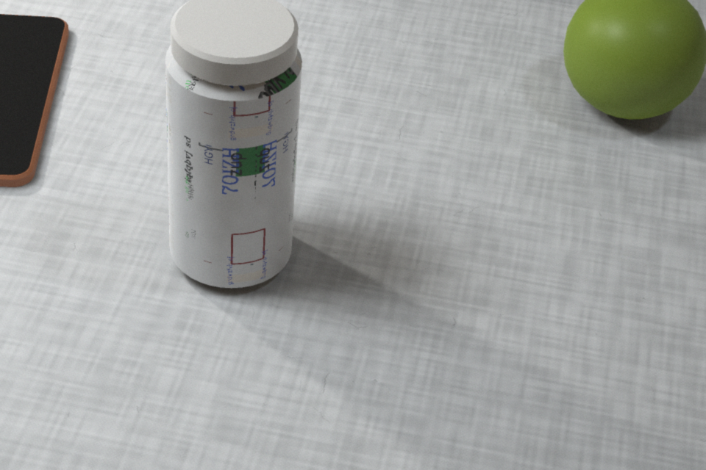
[request] depth from camera for the jar at (232,139)
Use centimetres.
[reply] 64.8
[request] From the camera's point of view, is the surface at (276,148) more than 30 cm away?
[reply] yes
[request] What's the 3D distance the surface at (290,128) to the jar at (232,139)? Use centimetres.
[reply] 3.1
[request] From the camera, how far is the surface at (166,73)? Use centimetres.
[reply] 65.2
[request] Tell me the distance from the viewpoint to the surface at (290,128). Use centimetres.
[reply] 66.5
[request] Tell me how far into the scene the surface at (695,323) sits, measured from the camera. Use centimetres.
[reply] 72.4
[request] How much distance separates the camera from the surface at (196,258)? Use centimetres.
[reply] 70.3
[request] does the surface at (640,0) sit further than 50 cm away from the lens
[reply] yes
